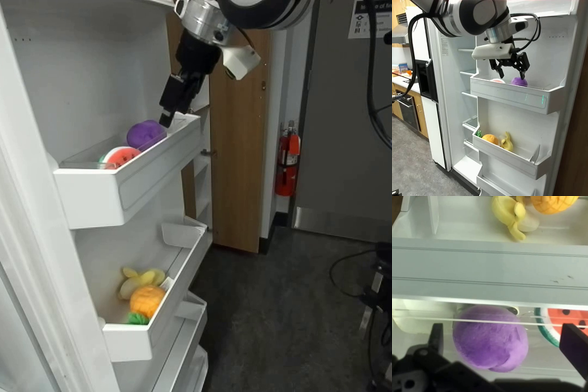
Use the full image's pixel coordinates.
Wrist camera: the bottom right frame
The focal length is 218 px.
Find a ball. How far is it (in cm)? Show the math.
Position in the image: (490, 341)
Edge pixels: (452, 335), (527, 341)
Apparent size = √((527 − 452)² + (341 − 335)²) = 75 px
Physical size ≈ 7.5 cm
Depth = focal length × physical size / apparent size = 218 × 7.5 / 75 = 21.8 cm
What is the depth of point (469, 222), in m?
0.573
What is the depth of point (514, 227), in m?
0.516
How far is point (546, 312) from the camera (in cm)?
23.6
